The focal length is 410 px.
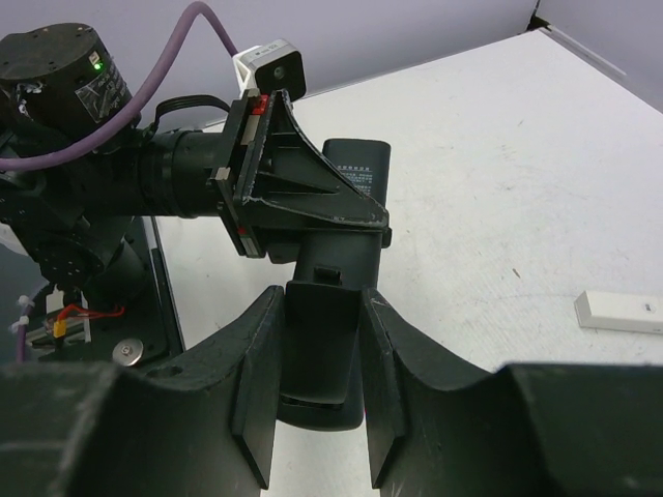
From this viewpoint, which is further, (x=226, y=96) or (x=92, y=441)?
(x=226, y=96)

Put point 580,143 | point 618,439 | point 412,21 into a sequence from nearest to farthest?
point 618,439
point 580,143
point 412,21

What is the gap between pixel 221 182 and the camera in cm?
22.2

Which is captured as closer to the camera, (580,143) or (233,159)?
(233,159)

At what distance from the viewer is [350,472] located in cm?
33.1

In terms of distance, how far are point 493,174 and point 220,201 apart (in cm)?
40.4

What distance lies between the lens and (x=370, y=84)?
0.649 metres

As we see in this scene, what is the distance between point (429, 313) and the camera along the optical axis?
1.352 ft

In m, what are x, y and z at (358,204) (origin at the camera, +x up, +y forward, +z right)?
(0.025, 0.236, 0.017)

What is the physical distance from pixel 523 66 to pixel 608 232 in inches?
13.57

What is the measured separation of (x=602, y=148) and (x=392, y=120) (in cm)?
28.5

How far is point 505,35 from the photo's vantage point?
780mm

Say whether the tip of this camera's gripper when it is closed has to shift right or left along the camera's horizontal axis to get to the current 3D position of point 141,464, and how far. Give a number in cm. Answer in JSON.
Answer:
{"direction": "left", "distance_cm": 1.8}

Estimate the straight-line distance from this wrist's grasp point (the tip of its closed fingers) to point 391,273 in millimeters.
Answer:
300

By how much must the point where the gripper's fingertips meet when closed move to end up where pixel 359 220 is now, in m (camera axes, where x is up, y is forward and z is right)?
(0.034, 0.080, 0.020)

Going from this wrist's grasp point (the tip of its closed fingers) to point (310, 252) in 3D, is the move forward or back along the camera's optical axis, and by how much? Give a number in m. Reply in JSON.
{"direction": "forward", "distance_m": 0.073}

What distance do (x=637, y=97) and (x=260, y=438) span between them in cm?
74.3

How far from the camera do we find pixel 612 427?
3.1 centimetres

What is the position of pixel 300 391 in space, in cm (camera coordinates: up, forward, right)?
(-5.5, 15.6, -1.1)

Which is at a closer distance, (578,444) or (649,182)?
(578,444)

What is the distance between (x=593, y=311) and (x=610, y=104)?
1.275 feet

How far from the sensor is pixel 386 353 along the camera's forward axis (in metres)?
0.092

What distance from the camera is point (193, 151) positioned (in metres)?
0.256

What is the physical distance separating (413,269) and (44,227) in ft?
1.104

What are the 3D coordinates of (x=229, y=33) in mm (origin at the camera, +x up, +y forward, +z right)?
(305, 578, -143)

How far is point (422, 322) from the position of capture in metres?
0.406

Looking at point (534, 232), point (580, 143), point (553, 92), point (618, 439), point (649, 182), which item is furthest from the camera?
point (553, 92)
